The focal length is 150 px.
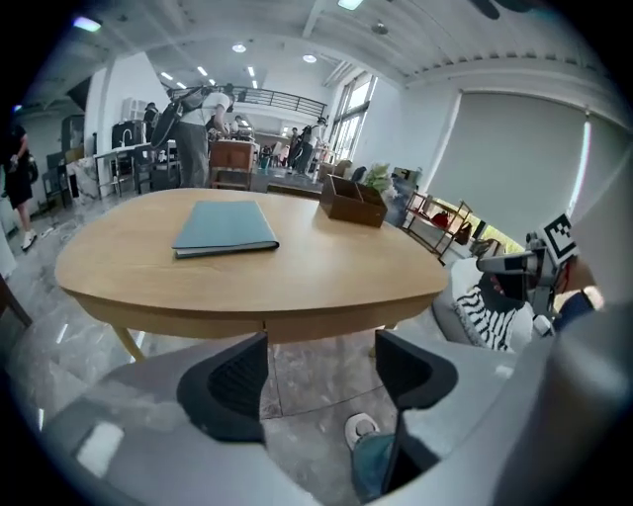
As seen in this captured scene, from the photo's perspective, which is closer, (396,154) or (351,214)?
(351,214)

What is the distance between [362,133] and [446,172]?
98.65 inches

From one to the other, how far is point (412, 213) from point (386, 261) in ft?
5.722

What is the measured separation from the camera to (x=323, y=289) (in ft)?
0.600

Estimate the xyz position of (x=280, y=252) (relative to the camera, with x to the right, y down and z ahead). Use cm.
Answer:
(-6.3, -0.8, 22.4)

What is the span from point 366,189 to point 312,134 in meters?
3.480

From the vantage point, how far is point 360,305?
0.579 feet

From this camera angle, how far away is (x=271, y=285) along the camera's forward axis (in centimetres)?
16.6

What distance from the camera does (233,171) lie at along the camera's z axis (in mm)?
1851

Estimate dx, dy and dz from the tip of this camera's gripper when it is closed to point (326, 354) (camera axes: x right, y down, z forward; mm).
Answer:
(13, 319, 407)

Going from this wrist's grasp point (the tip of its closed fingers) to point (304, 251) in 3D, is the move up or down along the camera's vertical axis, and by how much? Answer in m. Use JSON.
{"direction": "up", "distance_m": 0.064}

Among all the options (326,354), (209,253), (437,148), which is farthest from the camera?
(437,148)

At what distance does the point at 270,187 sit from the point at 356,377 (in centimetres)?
236.6

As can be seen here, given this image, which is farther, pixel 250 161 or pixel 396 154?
pixel 396 154

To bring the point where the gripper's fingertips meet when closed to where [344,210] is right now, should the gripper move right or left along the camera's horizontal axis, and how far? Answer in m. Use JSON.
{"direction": "right", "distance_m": 0.061}

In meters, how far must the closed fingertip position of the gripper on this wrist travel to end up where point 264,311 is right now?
0.068

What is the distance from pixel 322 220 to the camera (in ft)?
1.298

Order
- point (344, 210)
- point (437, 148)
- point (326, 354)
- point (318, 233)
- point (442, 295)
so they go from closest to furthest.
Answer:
1. point (318, 233)
2. point (344, 210)
3. point (326, 354)
4. point (442, 295)
5. point (437, 148)

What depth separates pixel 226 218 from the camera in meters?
0.247

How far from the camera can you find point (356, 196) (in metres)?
0.463

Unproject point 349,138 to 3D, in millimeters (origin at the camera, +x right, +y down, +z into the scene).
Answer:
(860, -3636, 3790)

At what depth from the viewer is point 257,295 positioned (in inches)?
5.82

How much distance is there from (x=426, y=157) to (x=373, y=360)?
7.920 feet

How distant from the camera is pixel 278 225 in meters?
0.303

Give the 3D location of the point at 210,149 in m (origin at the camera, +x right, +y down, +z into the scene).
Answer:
(-1.483, -1.450, 1.456)

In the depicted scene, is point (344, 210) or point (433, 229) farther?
point (433, 229)

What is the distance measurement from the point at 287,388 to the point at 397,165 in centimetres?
289.8
